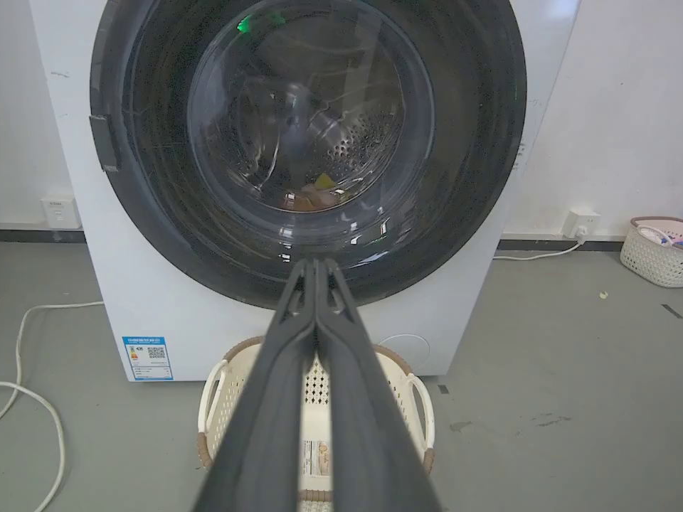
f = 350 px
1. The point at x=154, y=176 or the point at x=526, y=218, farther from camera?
The point at x=526, y=218.
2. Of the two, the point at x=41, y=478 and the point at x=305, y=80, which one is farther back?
The point at x=41, y=478.
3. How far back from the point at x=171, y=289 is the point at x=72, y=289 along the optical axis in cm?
~34.2 centimetres.
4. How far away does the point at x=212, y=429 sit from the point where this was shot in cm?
~46.4 centimetres.
